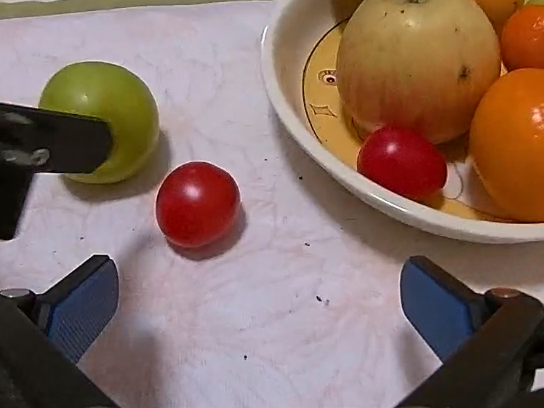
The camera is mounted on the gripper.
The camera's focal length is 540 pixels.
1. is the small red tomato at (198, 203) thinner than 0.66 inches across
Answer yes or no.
no
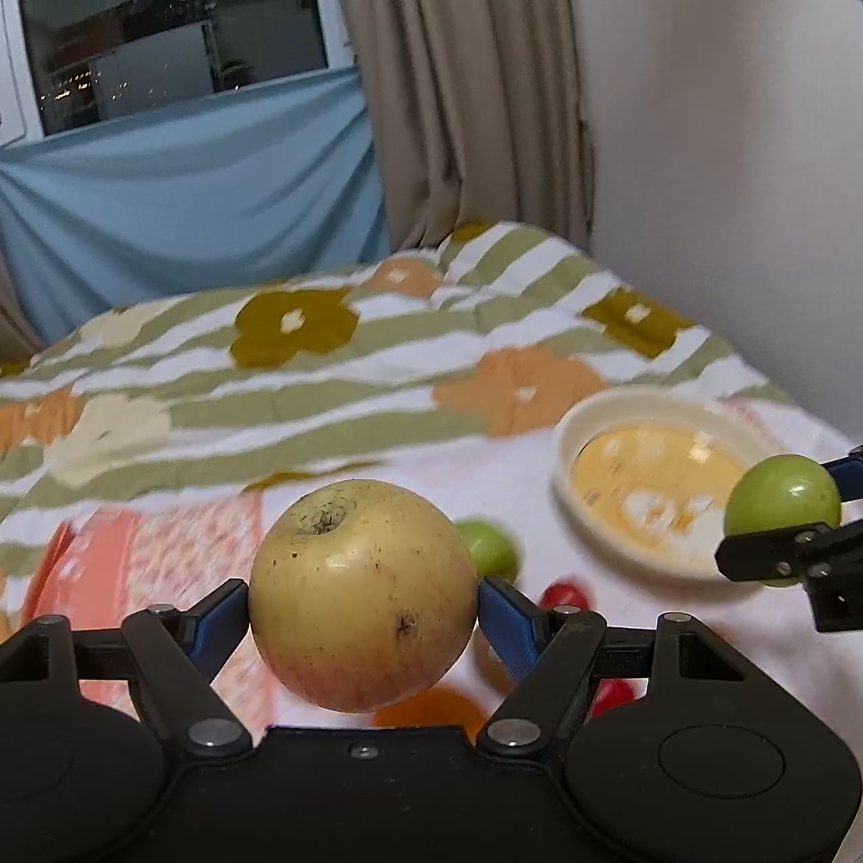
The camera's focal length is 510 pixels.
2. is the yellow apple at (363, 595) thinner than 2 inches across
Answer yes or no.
no
